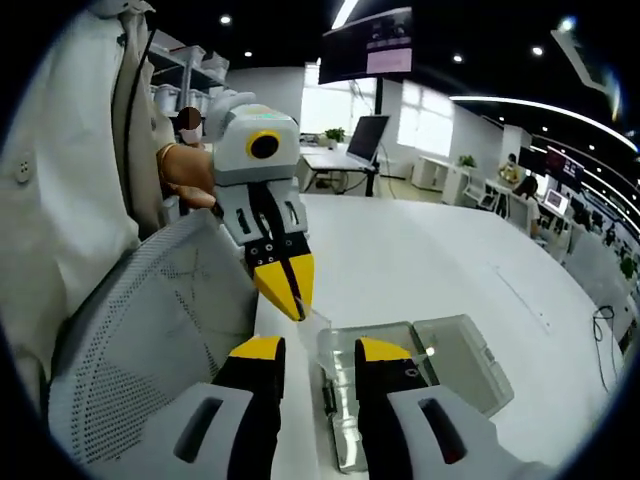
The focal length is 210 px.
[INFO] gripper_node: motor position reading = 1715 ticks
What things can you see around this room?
There is an open clear plastic case on a white table, a mesh basket, a gripper with yellow tips, a person in a light coat, and screens, desks and plants behind.
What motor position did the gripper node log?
1715 ticks
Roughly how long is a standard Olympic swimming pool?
An Olympic swimming pool is 50 metres long.
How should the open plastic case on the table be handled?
Grip it gently by its sturdy edges and avoid forcing the hinged lid, since thin clear plastic can crack.
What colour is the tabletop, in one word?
White
What's the depth of the spot at pixel (422, 237) in this frame?
Approx. 54.8 centimeters.
